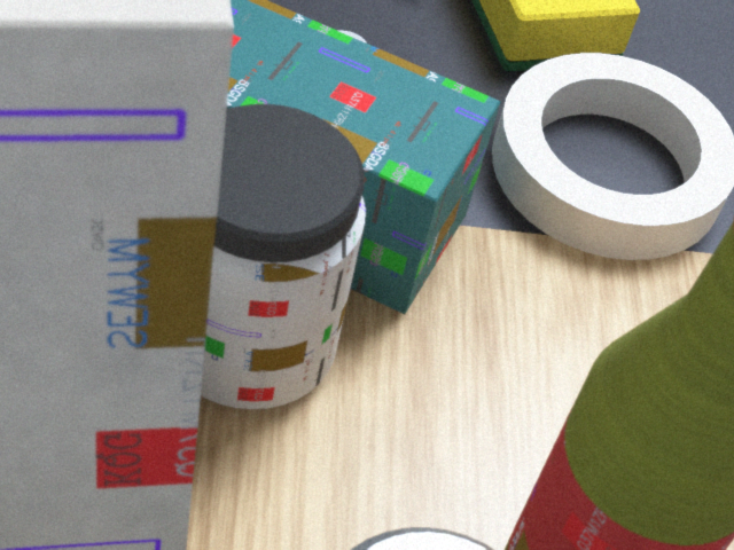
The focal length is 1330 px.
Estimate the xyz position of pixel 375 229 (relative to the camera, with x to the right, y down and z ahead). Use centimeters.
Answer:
(0.3, -1.8, 53.6)

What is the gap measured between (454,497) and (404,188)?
120mm

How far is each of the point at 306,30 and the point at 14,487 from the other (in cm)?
28.3

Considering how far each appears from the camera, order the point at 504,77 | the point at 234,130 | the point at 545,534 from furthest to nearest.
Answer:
the point at 504,77, the point at 234,130, the point at 545,534

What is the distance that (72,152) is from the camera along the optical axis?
24.5 centimetres

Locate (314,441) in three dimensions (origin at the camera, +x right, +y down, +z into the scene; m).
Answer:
(-0.020, 0.065, 0.519)

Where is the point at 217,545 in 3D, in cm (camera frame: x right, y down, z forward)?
(-5.4, 9.9, 48.5)

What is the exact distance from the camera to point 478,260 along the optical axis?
23.26 inches

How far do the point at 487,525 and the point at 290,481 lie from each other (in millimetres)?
77

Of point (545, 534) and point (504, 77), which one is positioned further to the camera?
point (504, 77)

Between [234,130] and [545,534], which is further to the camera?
[234,130]

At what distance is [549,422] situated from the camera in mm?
541

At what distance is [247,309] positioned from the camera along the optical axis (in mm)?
469

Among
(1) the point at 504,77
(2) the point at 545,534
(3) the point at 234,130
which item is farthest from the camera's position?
(1) the point at 504,77

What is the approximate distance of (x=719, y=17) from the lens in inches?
28.69

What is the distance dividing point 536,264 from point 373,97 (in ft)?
0.37

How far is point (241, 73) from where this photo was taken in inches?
21.19

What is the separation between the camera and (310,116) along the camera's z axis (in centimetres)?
48.2

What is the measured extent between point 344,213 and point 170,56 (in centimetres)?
22.7

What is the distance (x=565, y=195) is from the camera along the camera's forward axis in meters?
0.59

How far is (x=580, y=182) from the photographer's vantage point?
597mm

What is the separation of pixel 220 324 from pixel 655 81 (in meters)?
0.28
